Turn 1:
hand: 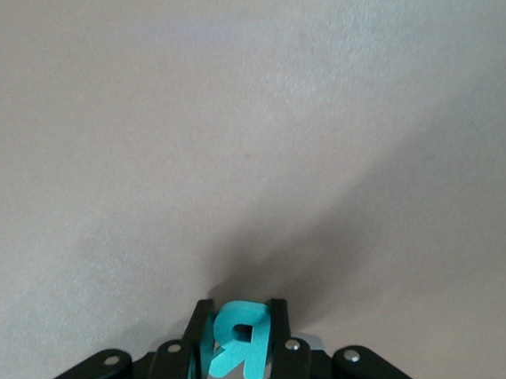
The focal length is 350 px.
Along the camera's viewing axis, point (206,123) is 16 centimetres out.
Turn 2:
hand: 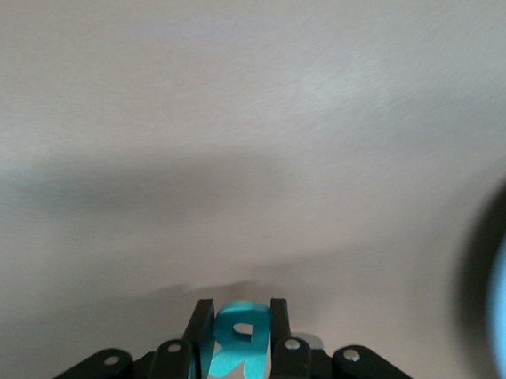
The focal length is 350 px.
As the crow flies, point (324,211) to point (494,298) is 10 centimetres.
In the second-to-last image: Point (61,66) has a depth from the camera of 16 centimetres.
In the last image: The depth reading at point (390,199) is 19 centimetres.
